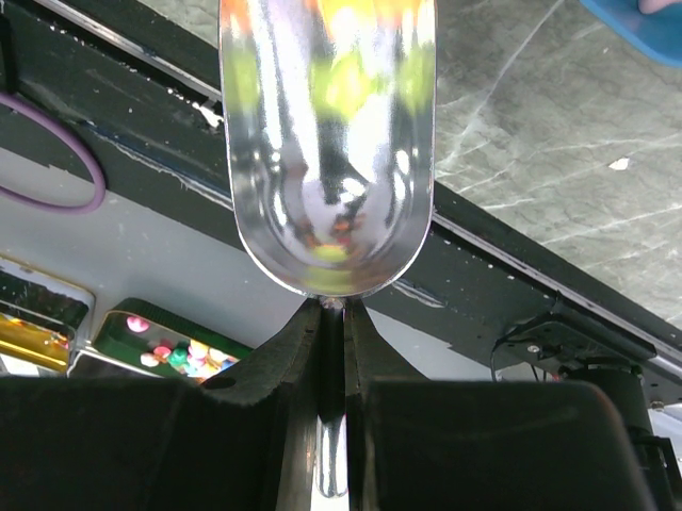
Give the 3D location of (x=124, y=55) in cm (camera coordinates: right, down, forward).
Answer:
(-12.8, -11.2, 23.6)

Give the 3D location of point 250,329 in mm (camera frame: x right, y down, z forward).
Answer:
(-109, 85, 466)

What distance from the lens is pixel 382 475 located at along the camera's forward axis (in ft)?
0.096

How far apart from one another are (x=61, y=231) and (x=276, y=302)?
207 mm

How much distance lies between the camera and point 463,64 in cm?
20.3

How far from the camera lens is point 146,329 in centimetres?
49.5

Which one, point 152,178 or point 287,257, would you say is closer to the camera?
point 287,257

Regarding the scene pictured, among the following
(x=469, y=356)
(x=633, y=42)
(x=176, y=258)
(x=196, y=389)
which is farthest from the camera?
(x=469, y=356)

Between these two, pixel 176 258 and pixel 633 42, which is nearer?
pixel 633 42

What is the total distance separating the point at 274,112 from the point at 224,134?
0.157 m

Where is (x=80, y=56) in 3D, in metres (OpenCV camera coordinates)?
(-0.153, -0.112, 0.236)

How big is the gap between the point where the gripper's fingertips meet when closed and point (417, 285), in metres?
0.208

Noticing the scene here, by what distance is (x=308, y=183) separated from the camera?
0.125m

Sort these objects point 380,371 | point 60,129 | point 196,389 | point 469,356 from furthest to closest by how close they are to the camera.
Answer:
1. point 469,356
2. point 60,129
3. point 380,371
4. point 196,389

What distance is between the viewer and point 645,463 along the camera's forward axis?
29.8 centimetres

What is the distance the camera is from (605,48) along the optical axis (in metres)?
0.185

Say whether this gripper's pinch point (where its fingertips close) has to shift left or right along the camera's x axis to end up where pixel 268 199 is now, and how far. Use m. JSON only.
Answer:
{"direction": "left", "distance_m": 0.019}

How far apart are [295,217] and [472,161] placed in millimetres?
154

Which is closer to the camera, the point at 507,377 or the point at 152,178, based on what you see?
the point at 152,178

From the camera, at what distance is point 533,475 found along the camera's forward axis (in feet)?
0.095

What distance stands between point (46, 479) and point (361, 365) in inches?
2.38

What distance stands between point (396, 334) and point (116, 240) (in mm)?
276

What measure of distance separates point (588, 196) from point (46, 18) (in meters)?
0.322

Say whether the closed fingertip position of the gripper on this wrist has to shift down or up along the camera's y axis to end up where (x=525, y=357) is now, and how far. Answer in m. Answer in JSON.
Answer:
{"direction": "down", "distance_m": 0.081}

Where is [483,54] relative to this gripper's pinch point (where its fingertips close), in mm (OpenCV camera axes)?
(69, -113, 48)

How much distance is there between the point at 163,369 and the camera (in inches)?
22.97

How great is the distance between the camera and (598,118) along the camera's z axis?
21.1 cm
